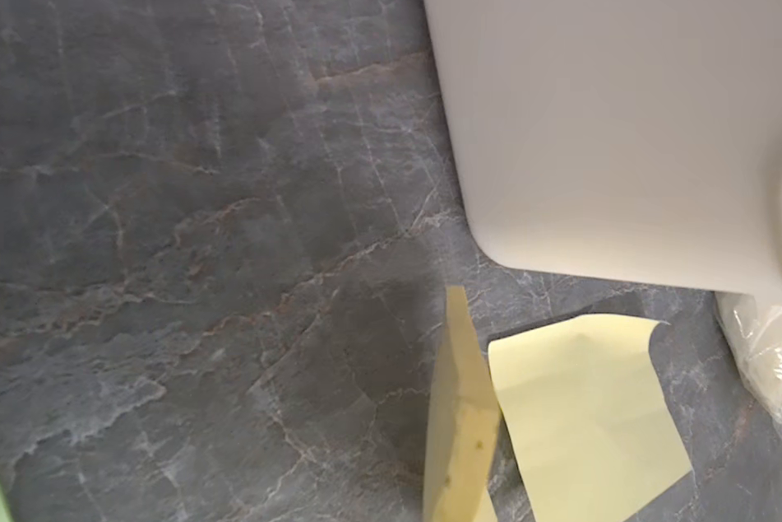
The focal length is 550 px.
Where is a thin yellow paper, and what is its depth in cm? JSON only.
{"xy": [598, 445], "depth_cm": 23.0}
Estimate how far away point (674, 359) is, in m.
0.28
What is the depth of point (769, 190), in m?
0.10
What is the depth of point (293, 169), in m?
0.15
